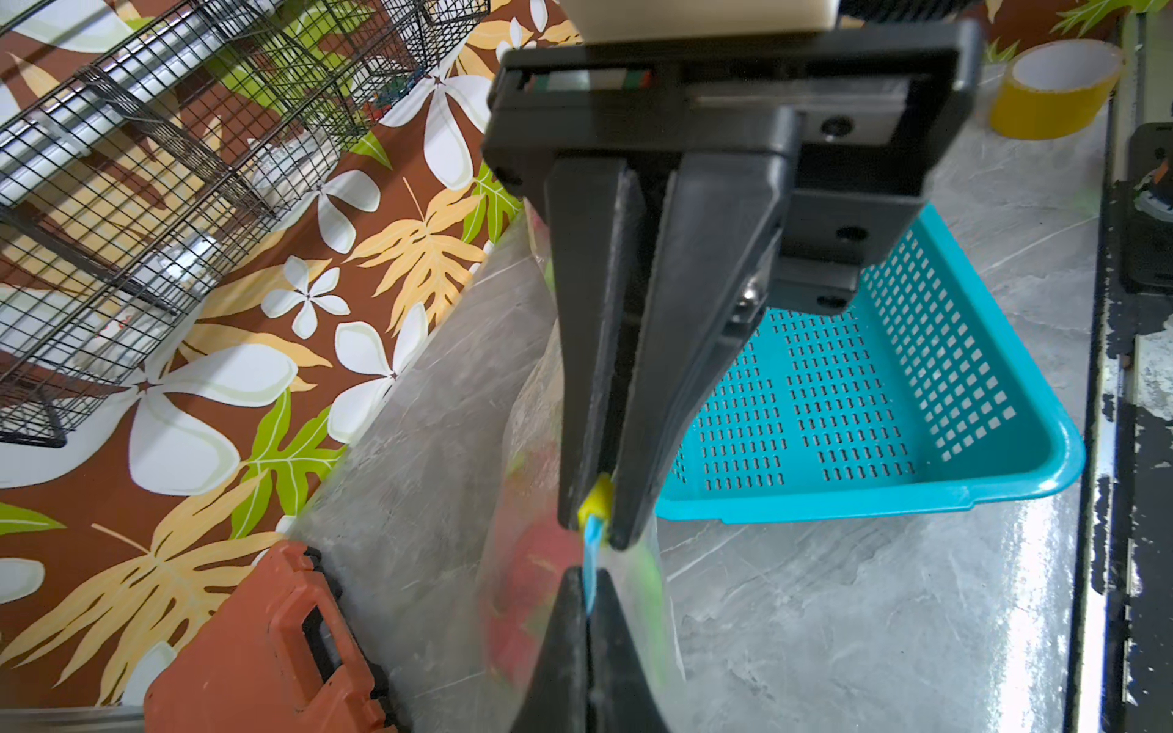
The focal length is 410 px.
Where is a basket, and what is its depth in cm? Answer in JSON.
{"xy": [889, 408], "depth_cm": 37.0}
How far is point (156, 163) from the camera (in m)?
0.39
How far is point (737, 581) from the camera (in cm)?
34.5
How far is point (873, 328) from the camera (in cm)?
40.9
